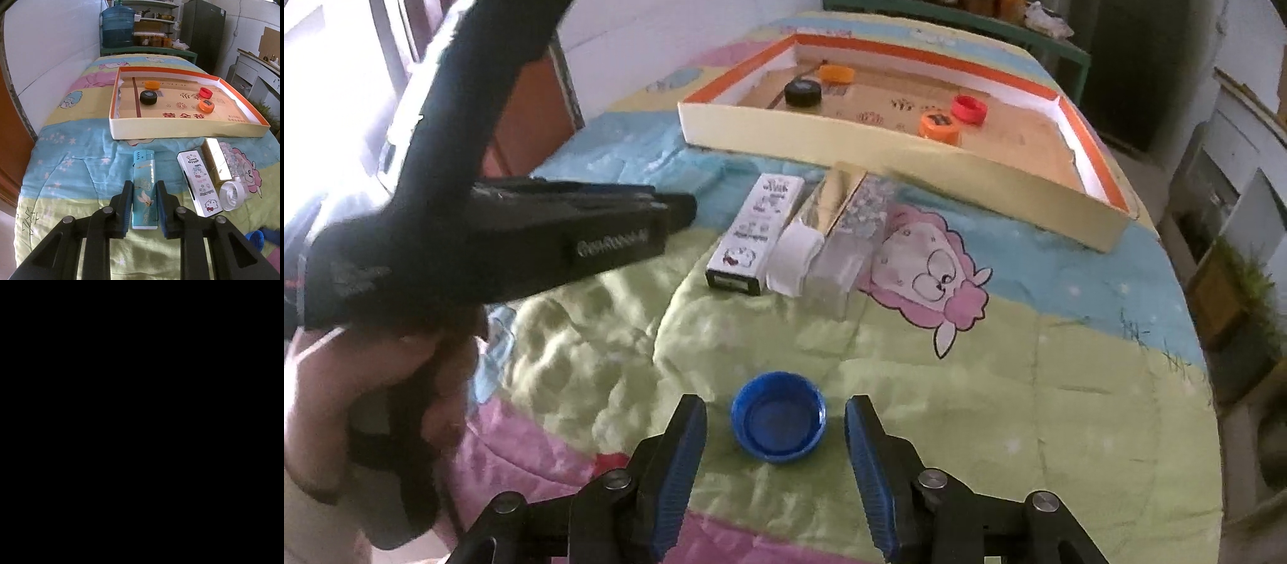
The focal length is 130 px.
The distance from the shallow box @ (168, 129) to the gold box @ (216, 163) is 7.0 centimeters.
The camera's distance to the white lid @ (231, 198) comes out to 9.4 centimeters.
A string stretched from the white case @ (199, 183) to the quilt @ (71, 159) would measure 14.4 centimeters.
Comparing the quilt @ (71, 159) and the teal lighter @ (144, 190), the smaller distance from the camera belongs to the teal lighter.
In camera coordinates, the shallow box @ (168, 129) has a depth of 15.7 centimeters.
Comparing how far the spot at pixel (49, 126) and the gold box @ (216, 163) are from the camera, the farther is the spot at pixel (49, 126).
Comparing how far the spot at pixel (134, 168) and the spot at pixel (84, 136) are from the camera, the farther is the spot at pixel (84, 136).
